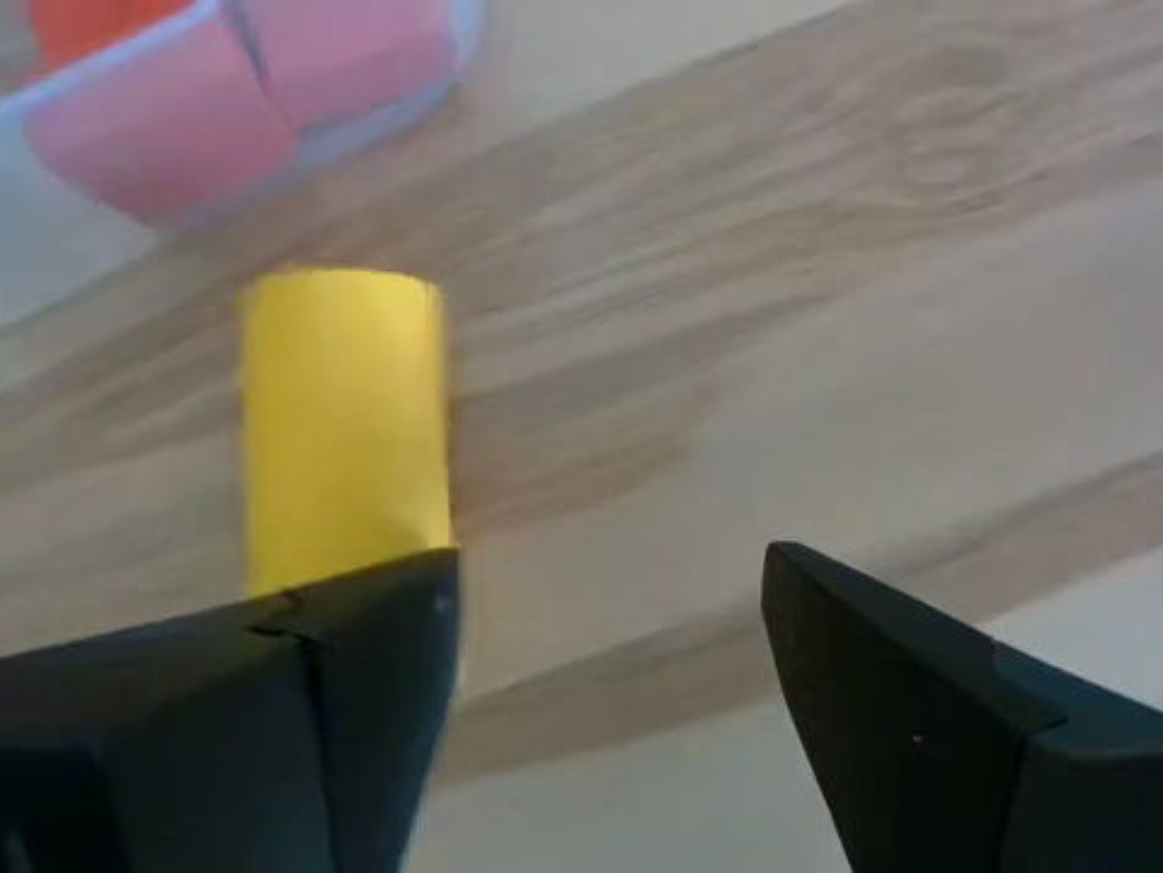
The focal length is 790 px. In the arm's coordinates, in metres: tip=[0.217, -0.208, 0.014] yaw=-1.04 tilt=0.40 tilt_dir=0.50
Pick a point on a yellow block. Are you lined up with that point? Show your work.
Yellow block: at (350, 430)
Going straight down, the gripper lands at: (593, 563)
Error right in the picture: about -0.036 m
Error up in the picture: about 0.021 m
Picture right, in the arm's axes = (cos(yaw), sin(yaw)) = (cos(-1.04), sin(-1.04)) = (0.506, -0.862)
Picture up, in the arm's axes = (-sin(yaw), cos(yaw)) = (0.862, 0.506)
Move = error right * picture right + error up * picture up = -0.036 * (0.506, -0.862) + 0.021 * (0.862, 0.506) = (0.000, 0.042) m
Goal = tip + move = (0.217, -0.208) + (0.000, 0.042) = (0.217, -0.166) m
Distance to move = sqrt(0.000^2 + 0.042^2) = 0.042 m
Lined up (within 0.02 m)? 0.042 >= 0.02, so no
